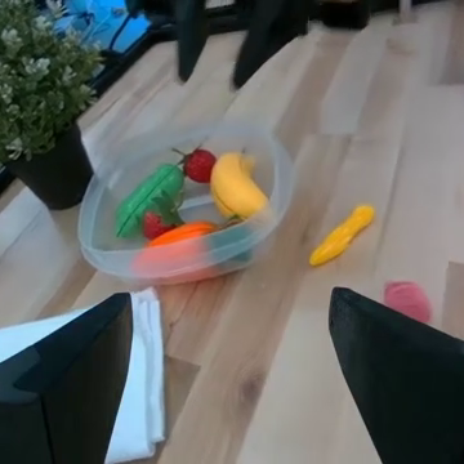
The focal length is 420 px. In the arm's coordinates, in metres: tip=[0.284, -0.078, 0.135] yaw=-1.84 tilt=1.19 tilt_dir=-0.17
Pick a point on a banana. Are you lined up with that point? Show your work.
Banana: pixel (239, 187)
Spot straight below the gripper: below the image
Error right in the image ≈ 0.001 m
Error up in the image ≈ 0.209 m
Image right, in the arm's axes = (cos(yaw), sin(yaw)) = (cos(-1.84), sin(-1.84)) = (-0.266, -0.964)
Image up, in the arm's axes = (-sin(yaw), cos(yaw)) = (0.964, -0.266)
Move = error right × image right + error up × image up = 0.001 × (-0.266, -0.964) + 0.209 × (0.964, -0.266) = (0.201, -0.057) m
Target = tip + move = (0.284, -0.078) + (0.201, -0.057) = (0.485, -0.135) m
Length of the move = √(0.201² + (-0.057)²) = 0.209 m
Lined up (within 0.02 m)? 0.209 ≥ 0.02, so no
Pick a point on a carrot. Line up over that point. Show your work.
Carrot: pixel (184, 233)
Spot straight below the gripper: below the image
Error right in the image ≈ -0.042 m
Error up in the image ≈ 0.162 m
Image right, in the arm's axes = (cos(yaw), sin(yaw)) = (cos(-1.84), sin(-1.84)) = (-0.266, -0.964)
Image up, in the arm's axes = (-sin(yaw), cos(yaw)) = (0.964, -0.266)
Move = error right × image right + error up × image up = -0.042 × (-0.266, -0.964) + 0.162 × (0.964, -0.266) = (0.167, -0.003) m
Target = tip + move = (0.284, -0.078) + (0.167, -0.003) = (0.451, -0.081) m
Length of the move = √(0.167² + (-0.003)²) = 0.167 m
Lined up already (within 0.02 m)? 0.167 ≥ 0.02, so no
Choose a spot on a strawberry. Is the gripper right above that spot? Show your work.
Strawberry: pixel (199, 164)
Spot straight below the gripper: below the image
Error right in the image ≈ -0.033 m
Error up in the image ≈ 0.269 m
Image right, in the arm's axes = (cos(yaw), sin(yaw)) = (cos(-1.84), sin(-1.84)) = (-0.266, -0.964)
Image up, in the arm's axes = (-sin(yaw), cos(yaw)) = (0.964, -0.266)
Move = error right × image right + error up × image up = -0.033 × (-0.266, -0.964) + 0.269 × (0.964, -0.266) = (0.268, -0.040) m
Target = tip + move = (0.284, -0.078) + (0.268, -0.040) = (0.552, -0.118) m
Length of the move = √(0.268² + (-0.040)²) = 0.271 m
Lined up (within 0.02 m)? 0.271 ≥ 0.02, so no
